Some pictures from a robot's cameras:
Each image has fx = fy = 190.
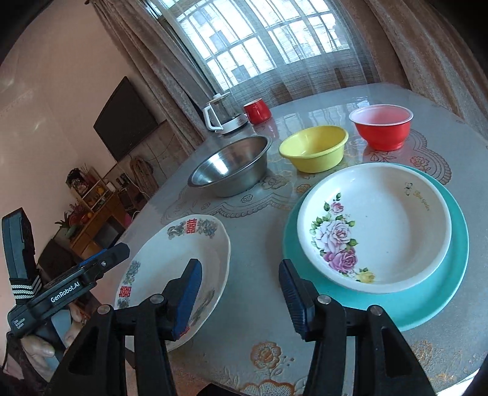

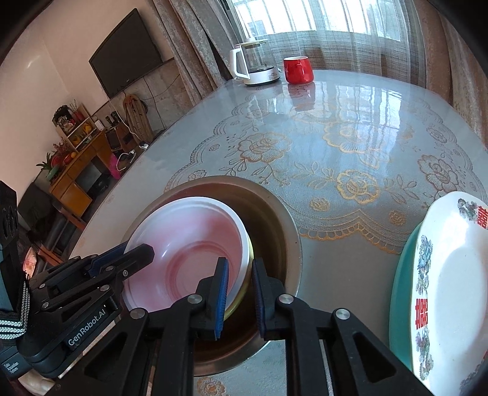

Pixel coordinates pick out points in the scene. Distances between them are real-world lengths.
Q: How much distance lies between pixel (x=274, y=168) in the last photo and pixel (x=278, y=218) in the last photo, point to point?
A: It comes to 0.132 m.
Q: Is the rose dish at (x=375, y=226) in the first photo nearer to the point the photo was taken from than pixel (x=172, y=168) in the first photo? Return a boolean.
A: True
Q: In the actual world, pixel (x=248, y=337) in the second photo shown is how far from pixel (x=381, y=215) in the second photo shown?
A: It's about 0.176 m.
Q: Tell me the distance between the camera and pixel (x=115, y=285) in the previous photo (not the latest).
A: Around 0.312 m.
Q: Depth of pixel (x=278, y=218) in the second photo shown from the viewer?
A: Estimated at 0.135 m.
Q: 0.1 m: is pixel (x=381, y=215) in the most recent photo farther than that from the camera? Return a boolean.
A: True
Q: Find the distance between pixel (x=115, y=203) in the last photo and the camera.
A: Close to 0.333 m.
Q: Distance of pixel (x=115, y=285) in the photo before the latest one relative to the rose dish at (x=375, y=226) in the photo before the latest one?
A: roughly 0.453 m
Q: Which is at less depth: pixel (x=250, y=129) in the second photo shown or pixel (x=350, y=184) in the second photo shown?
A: Pretty sure it's pixel (x=350, y=184) in the second photo shown.
